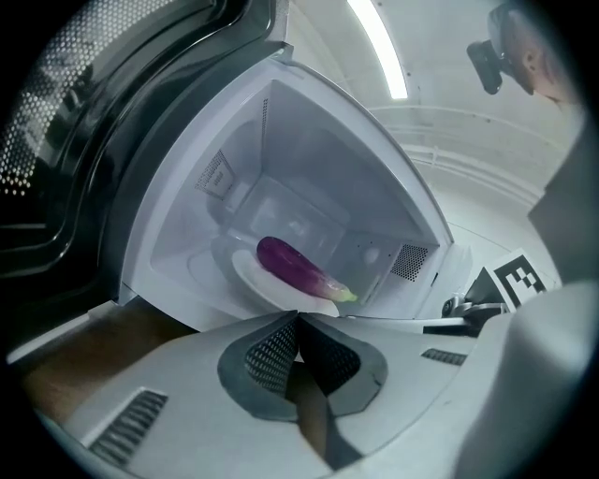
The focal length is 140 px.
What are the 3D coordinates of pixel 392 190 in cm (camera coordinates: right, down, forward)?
(10.0, -5.3, 13.2)

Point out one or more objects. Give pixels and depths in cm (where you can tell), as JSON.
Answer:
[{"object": "eggplant", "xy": [294, 266], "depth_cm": 19.1}, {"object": "white dish", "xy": [250, 276]}]

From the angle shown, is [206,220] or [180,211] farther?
[206,220]

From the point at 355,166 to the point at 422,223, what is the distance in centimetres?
11.0

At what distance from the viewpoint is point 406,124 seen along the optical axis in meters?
1.556

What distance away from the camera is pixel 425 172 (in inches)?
69.62

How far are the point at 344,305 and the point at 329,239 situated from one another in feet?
0.603

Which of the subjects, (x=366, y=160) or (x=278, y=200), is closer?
(x=366, y=160)

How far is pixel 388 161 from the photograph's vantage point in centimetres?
10.9

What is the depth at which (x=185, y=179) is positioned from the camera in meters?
0.074

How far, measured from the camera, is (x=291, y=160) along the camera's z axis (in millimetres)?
205

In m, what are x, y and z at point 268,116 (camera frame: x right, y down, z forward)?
(-0.033, -0.129, 0.119)

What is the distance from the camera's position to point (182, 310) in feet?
0.272

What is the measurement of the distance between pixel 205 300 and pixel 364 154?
182mm

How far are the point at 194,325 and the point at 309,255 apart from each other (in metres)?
0.321

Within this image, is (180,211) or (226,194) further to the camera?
(226,194)

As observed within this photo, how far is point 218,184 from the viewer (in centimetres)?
19.5

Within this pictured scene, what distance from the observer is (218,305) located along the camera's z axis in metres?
0.095
